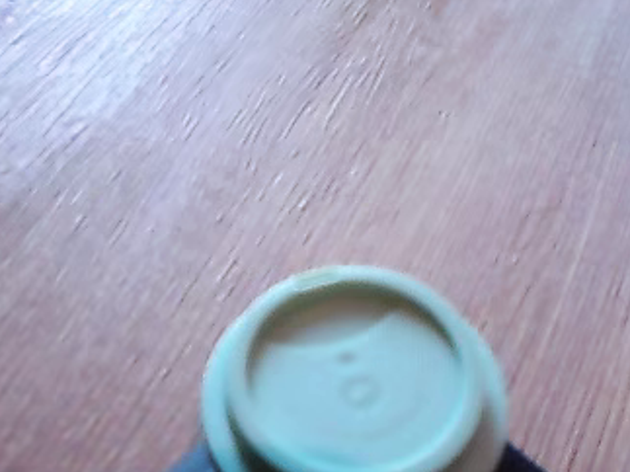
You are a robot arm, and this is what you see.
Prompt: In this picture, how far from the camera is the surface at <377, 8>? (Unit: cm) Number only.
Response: 23.4

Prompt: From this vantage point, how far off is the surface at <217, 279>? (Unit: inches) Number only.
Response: 6.6

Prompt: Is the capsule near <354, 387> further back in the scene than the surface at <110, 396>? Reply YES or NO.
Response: NO.

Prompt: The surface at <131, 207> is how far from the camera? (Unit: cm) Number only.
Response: 17.8

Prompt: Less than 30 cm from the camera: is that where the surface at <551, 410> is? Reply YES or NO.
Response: YES.

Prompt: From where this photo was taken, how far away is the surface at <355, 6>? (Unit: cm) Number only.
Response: 23.4

